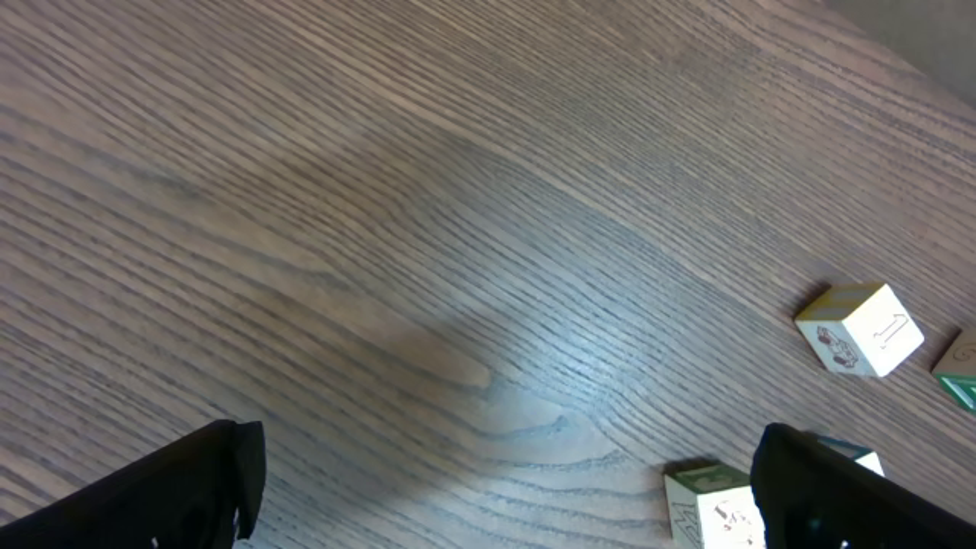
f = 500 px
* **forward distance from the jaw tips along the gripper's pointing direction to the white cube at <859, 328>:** 110 millimeters
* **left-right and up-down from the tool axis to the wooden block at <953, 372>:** right: 226 millimeters, down: 76 millimeters
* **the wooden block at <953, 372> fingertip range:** 269 millimeters
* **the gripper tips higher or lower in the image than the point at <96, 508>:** higher
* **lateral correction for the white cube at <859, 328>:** right
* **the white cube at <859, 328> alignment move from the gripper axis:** right: 159 millimeters, down: 41 millimeters
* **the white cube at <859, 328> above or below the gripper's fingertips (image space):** above
